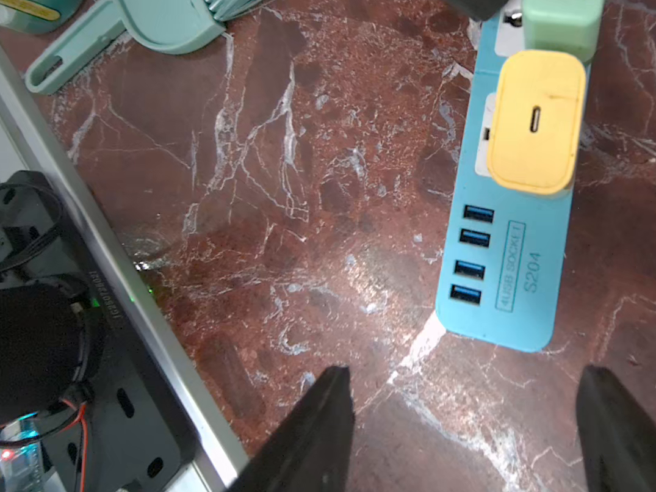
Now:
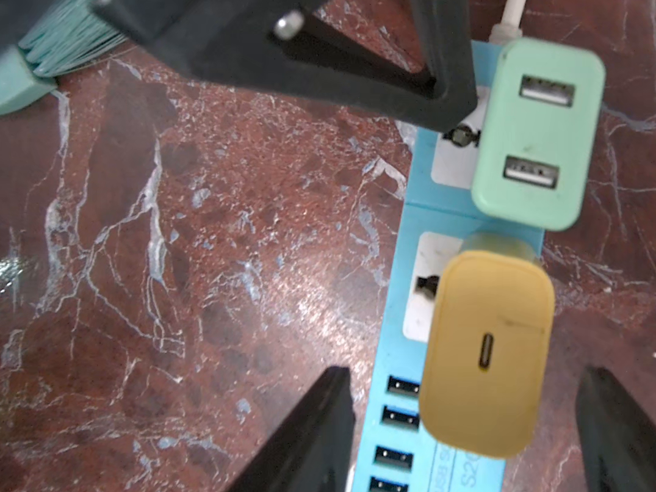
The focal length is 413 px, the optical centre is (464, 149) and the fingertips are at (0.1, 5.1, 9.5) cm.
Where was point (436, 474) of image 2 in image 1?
[503, 282]
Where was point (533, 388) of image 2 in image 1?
[571, 146]
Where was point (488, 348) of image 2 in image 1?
[537, 118]
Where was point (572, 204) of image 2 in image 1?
[595, 6]
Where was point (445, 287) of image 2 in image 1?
[503, 77]
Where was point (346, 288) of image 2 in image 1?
[430, 166]
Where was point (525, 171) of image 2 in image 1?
out of view
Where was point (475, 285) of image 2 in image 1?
[525, 73]
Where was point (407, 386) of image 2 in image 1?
[480, 215]
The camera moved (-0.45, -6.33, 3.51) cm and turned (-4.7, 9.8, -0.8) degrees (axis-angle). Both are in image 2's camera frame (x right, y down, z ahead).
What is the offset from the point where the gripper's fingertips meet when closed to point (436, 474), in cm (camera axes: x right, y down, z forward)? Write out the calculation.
Match in image 1: (503, 282)
Lens distortion: small
Corrected for the turn = (503, 282) rotated by (4.7, -9.8, 0.8) degrees = (430, 245)
Shift in y = 245 - 474 = -229 px
Pixels from centre = 245 - 149 = 96 px
Depth = (focal length * move down - pixels from centre * move ahead) / shift = (413 * (-6.33) - 96 * 3.51) / (-229) = (-2614.29 - 336.96) / (-229) = -2951.25 / (-229) = 12.9 cm
Right of the camera: about -0.9 cm
Down from the camera: about 9.5 cm
Offset = (right, down, depth) - fingertips = (-0.9, 9.5, 12.9) - (0.1, 5.1, 9.5) = (-1.0, 4.4, 3.4) cm
Would closing now pinch that exact spot? no
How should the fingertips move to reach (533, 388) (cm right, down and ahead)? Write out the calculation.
Match in image 1: (571, 146)
Lens distortion: small
Corrected for the turn = (571, 146) rotated by (4.7, -9.8, 0.8) degrees = (499, 113)
Shift in y = 113 - 388 = -275 px
Pixels from centre = 113 - 149 = -36 px
Depth = (focal length * move down - pixels from centre * move ahead) / shift = (413 * (-6.33) - (-36) * 3.51) / (-275) = (-2614.29 - (-126.36)) / (-275) = -2487.93 / (-275) = 9.0 cm
Right of the camera: about 1.5 cm
Down from the camera: about 4.9 cm
Offset = (right, down, depth) - fingertips = (1.5, 4.9, 9.0) - (0.1, 5.1, 9.5) = (1.4, -0.2, -0.5) cm
Would closing now pinch that exact spot? yes
